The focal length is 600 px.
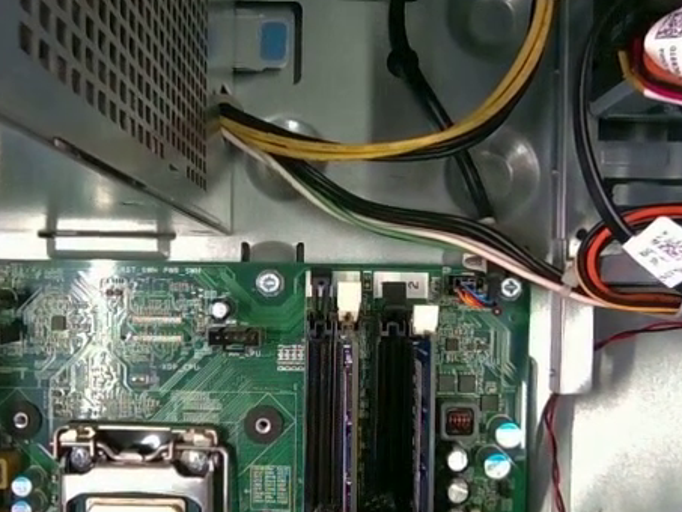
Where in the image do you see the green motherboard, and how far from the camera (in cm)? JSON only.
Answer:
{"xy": [136, 350], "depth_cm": 17.8}

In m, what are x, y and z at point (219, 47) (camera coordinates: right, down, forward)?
(-0.034, -0.058, 0.169)

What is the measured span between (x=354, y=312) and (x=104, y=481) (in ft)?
0.296

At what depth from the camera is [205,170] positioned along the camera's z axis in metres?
0.153

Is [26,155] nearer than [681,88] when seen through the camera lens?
Yes

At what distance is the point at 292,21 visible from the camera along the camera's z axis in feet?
0.641

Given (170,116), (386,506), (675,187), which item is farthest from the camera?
(675,187)

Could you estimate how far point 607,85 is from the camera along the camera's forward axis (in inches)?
6.84

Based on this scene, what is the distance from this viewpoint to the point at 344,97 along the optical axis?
0.194 meters

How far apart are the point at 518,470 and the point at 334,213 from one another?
0.093 metres

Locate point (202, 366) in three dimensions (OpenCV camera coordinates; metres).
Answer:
(-0.042, 0.034, 0.178)

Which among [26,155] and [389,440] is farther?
[389,440]

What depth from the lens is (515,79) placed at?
0.145m

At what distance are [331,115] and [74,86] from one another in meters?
0.127

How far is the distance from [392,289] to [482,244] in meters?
0.030

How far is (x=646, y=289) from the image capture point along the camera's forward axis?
16.3 cm

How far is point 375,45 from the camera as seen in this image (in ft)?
0.639

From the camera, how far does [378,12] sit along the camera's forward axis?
19.6 centimetres
